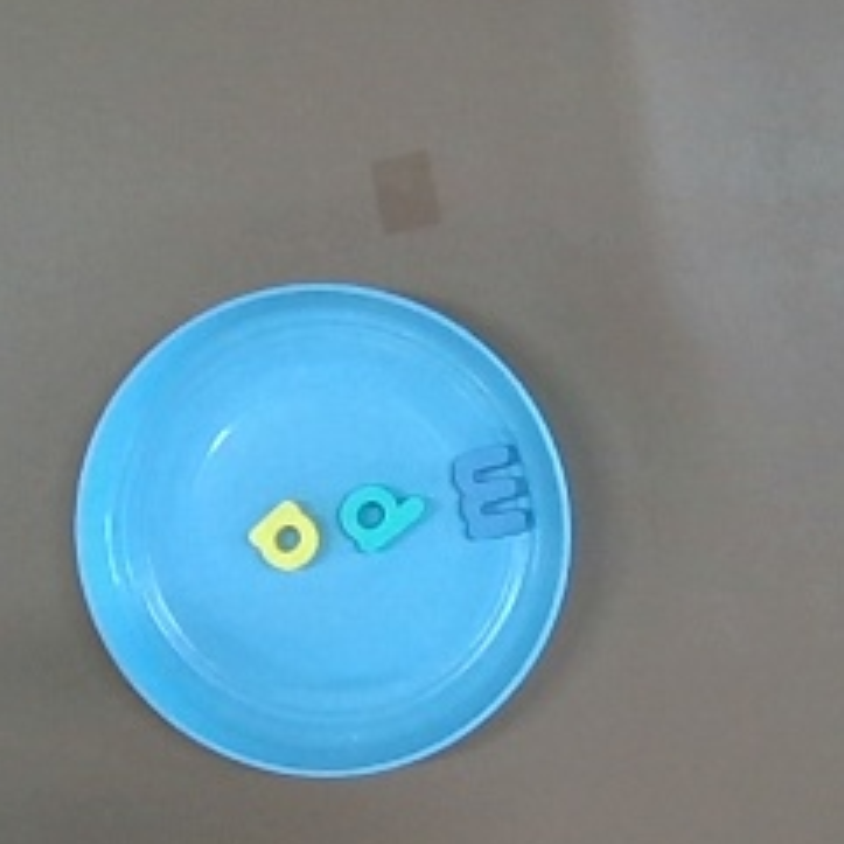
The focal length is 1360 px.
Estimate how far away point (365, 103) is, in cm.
54.9
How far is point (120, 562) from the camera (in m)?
0.552
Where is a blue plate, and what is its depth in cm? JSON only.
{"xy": [334, 646], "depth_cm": 56.4}
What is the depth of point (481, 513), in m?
0.554
